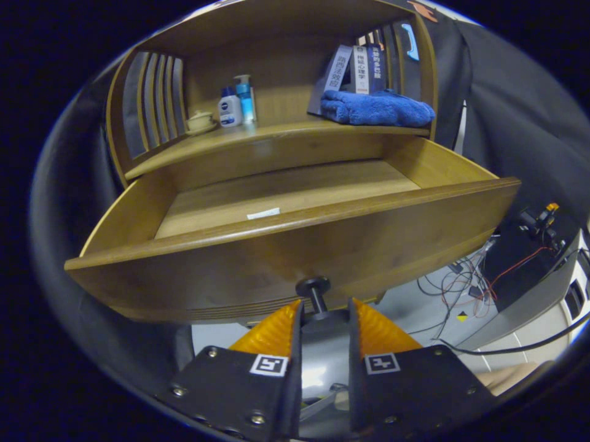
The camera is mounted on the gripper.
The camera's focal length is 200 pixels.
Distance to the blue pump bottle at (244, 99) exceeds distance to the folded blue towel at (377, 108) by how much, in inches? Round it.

by 8 inches

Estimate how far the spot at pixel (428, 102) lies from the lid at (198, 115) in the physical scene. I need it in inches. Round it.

Somewhere around 21 inches.

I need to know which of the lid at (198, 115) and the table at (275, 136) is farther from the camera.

Looks like the lid.

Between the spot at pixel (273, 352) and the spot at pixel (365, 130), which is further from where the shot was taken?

The spot at pixel (365, 130) is further away.

